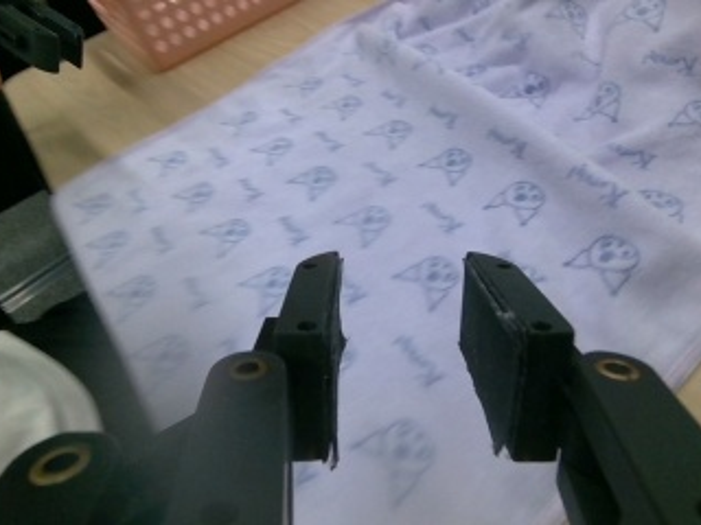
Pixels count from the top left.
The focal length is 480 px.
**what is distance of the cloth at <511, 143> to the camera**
roughly 10.7 in

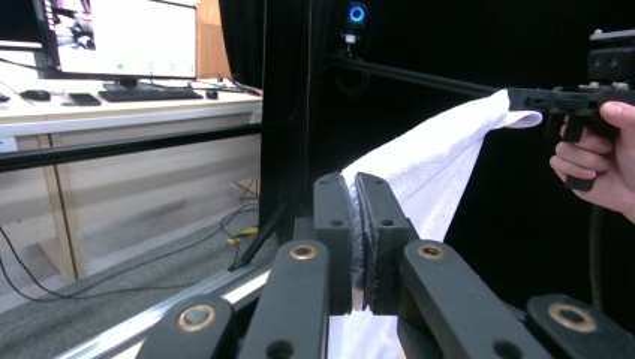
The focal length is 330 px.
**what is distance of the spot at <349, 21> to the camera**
roughly 49.3 in

